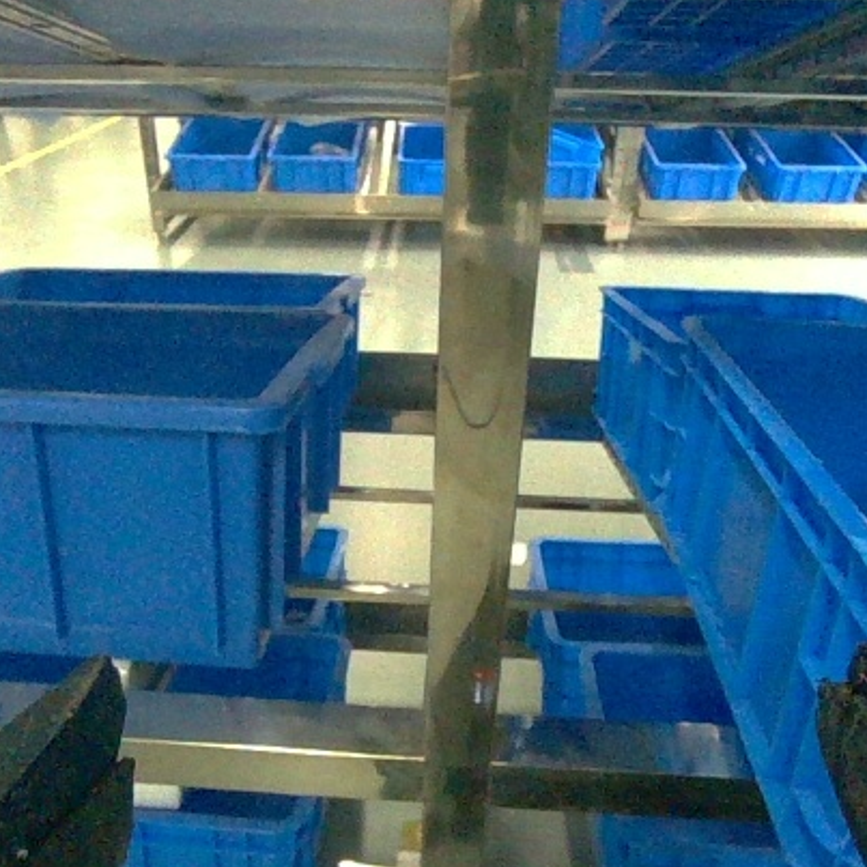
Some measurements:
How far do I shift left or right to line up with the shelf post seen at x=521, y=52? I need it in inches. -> 1.2 in to the right
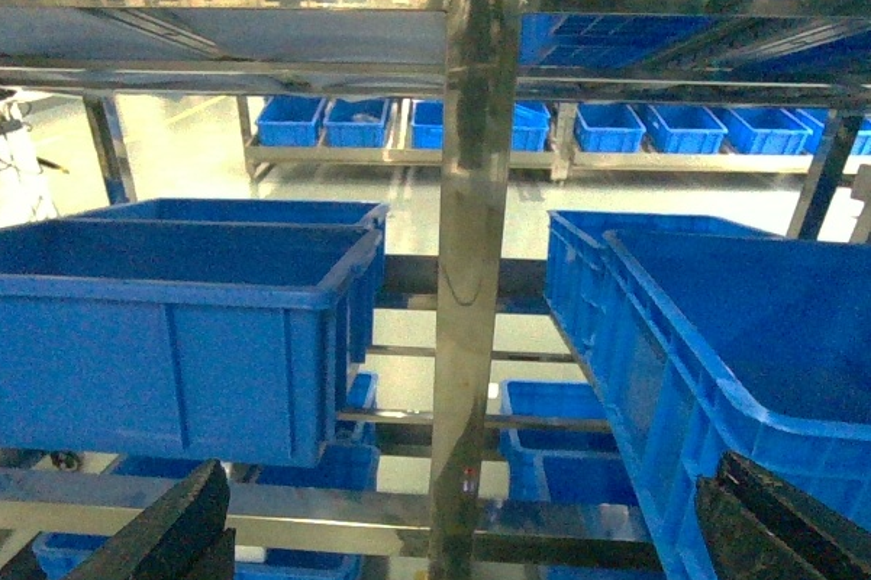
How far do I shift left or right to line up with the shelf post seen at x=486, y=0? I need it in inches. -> 1.0 in to the right
